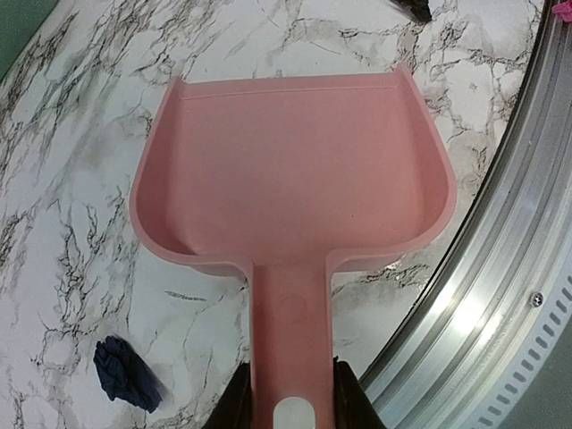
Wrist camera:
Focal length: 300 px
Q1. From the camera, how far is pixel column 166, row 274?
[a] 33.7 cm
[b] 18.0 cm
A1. [b] 18.0 cm

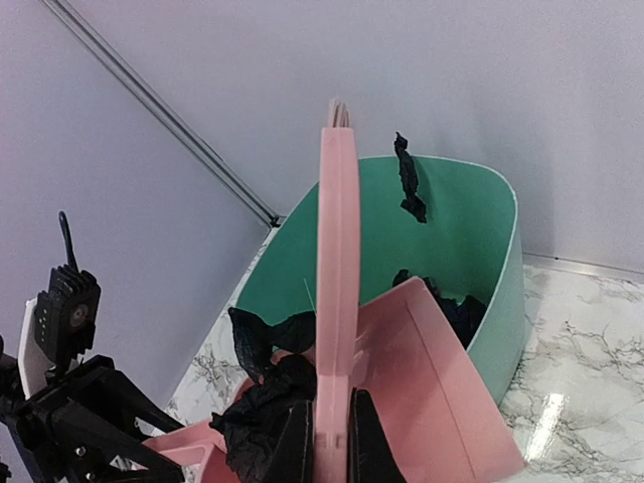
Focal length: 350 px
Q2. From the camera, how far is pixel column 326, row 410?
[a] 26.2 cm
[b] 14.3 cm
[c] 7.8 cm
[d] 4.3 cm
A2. [c] 7.8 cm

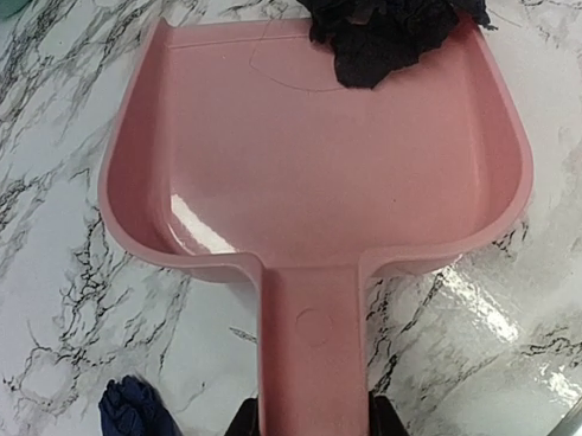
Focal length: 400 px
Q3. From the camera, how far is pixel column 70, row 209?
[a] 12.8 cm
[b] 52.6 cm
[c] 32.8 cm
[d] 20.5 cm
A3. [d] 20.5 cm

